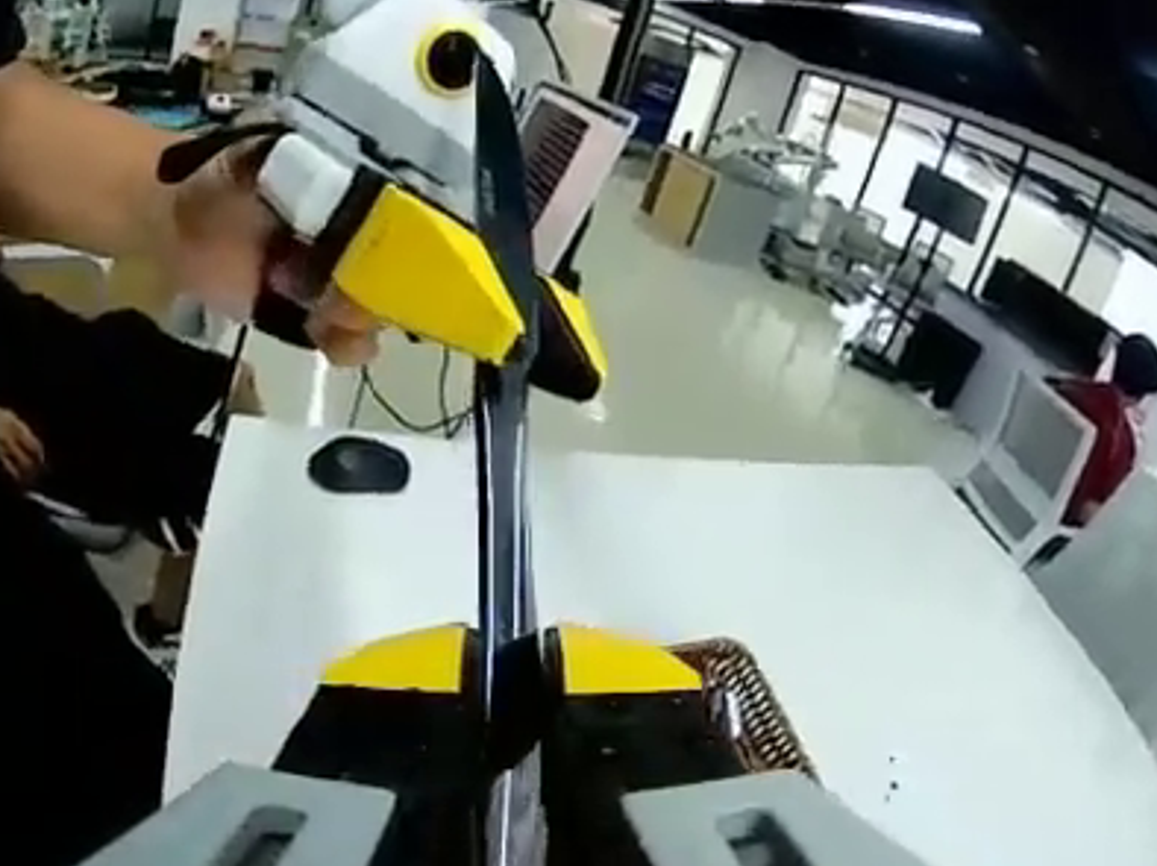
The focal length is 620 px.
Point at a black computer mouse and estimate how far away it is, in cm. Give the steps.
Position in the image: (359, 462)
Edge pixels: (309, 465), (409, 465)
Span in the image = 409 − 309 = 100 px
True span ≈ 10.2 cm
Distance from the camera = focal length × true span / span in the image = 620 × 10.2 / 100 = 63.2 cm
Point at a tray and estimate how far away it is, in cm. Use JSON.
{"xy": [762, 714], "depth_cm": 42.0}
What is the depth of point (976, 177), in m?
4.859
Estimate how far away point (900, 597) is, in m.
0.636
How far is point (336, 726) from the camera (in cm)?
7.1
